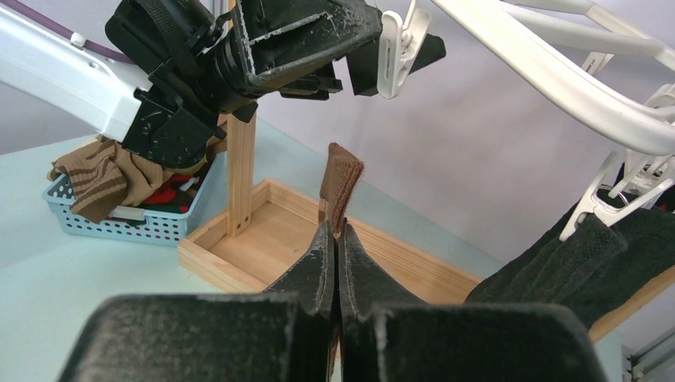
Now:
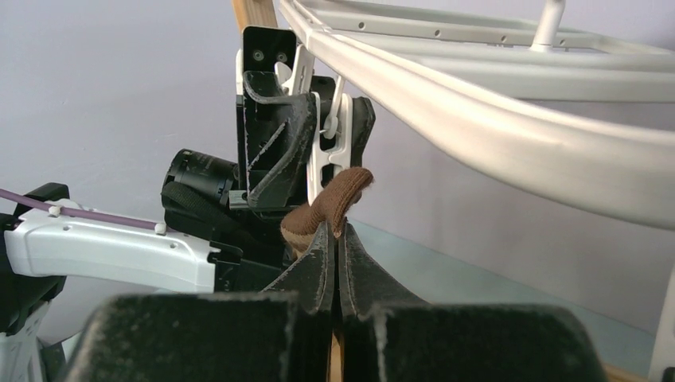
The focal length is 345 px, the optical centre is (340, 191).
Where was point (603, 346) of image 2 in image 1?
[469, 268]
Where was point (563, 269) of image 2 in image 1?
[456, 207]
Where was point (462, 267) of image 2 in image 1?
[374, 194]
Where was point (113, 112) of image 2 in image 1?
out of view
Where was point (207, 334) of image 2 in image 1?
on the gripper
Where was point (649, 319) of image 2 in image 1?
[503, 253]
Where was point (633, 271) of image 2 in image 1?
[505, 215]
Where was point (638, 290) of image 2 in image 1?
[504, 231]
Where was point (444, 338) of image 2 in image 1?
on the gripper
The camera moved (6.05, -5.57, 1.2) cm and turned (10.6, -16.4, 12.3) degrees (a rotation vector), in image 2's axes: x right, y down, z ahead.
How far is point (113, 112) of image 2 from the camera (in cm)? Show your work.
Same point in image 1: out of view, so can't triangulate
Depth ~ 73.3 cm
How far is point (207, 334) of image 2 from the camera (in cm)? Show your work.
Same point in image 1: it moves with the camera, so can't triangulate
Depth ~ 3.1 cm
